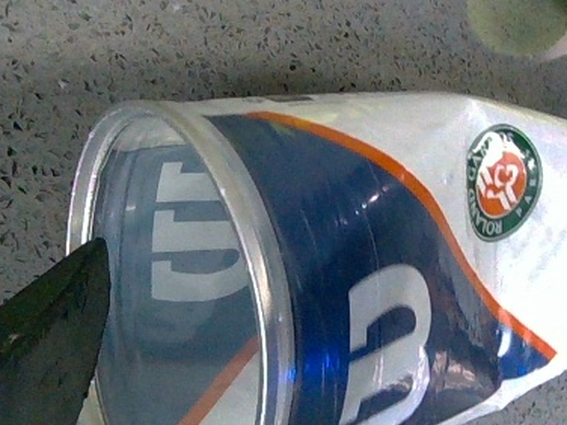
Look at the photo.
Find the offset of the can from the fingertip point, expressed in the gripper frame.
Right: 0.1 centimetres / down: 0.4 centimetres / forward: 0.3 centimetres.
